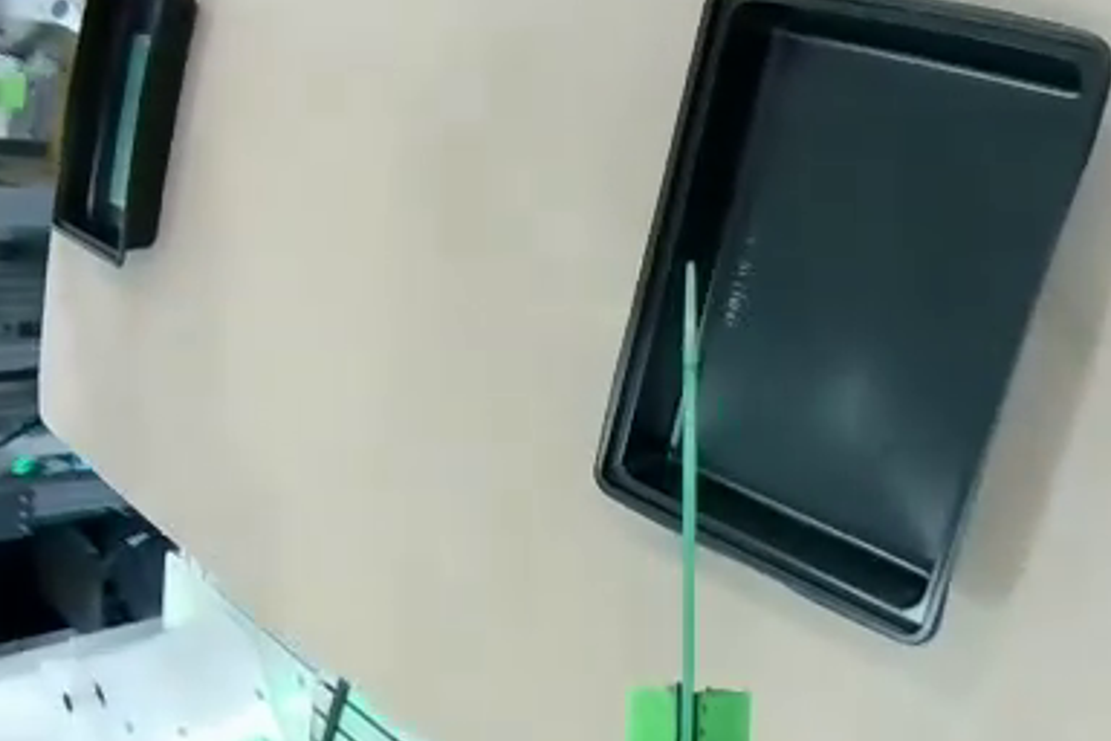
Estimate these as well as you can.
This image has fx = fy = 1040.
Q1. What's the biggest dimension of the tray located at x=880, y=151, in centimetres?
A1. It's about 19.1 centimetres long.

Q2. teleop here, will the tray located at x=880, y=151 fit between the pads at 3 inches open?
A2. nope

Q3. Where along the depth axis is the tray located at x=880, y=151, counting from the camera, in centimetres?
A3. I'd say 33.3 centimetres.

